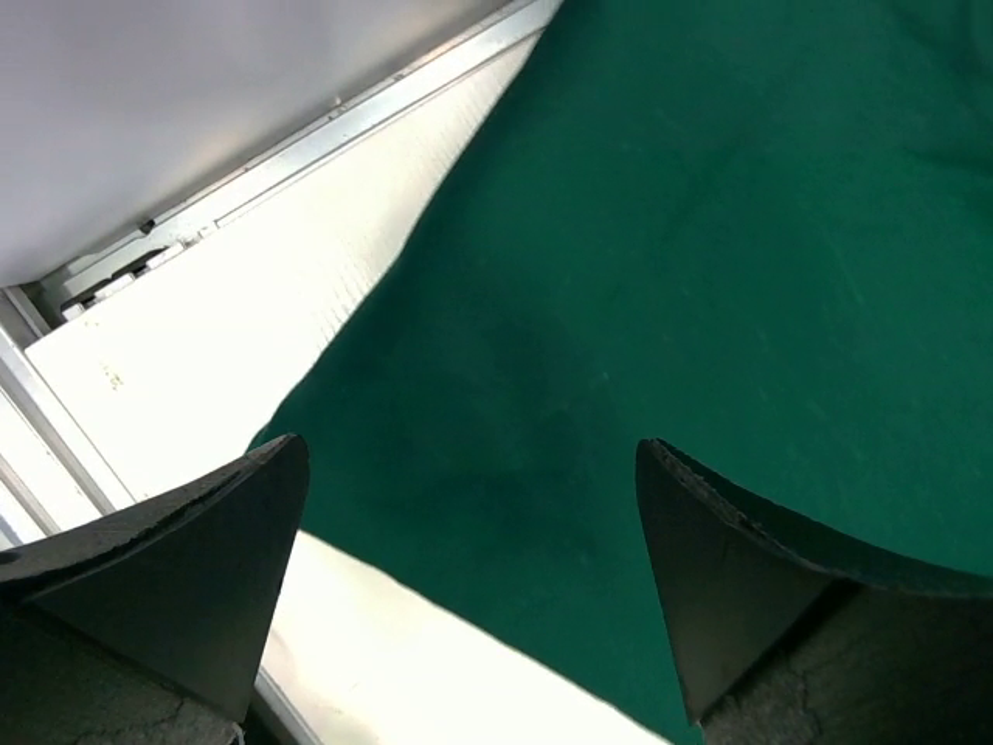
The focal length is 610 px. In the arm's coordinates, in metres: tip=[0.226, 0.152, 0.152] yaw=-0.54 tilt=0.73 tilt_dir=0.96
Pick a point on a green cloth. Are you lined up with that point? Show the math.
Green cloth: at (708, 236)
Where the gripper would land if lowered straight down: (470, 400)
Error right in the picture ~ 0.085 m
Error up in the picture ~ 0.057 m
Picture right, in the arm's axes = (cos(yaw), sin(yaw)) = (cos(-0.54), sin(-0.54)) = (0.858, -0.514)
Picture up, in the arm's axes = (-sin(yaw), cos(yaw)) = (0.514, 0.858)
Move = error right * picture right + error up * picture up = 0.085 * (0.858, -0.514) + 0.057 * (0.514, 0.858) = (0.102, 0.005) m
New position = tip + move = (0.226, 0.152) + (0.102, 0.005) = (0.328, 0.157) m
Length of the move = sqrt(0.102**2 + 0.005**2) = 0.102 m
Lined up (within 0.02 m)? 0.102 >= 0.02, so no
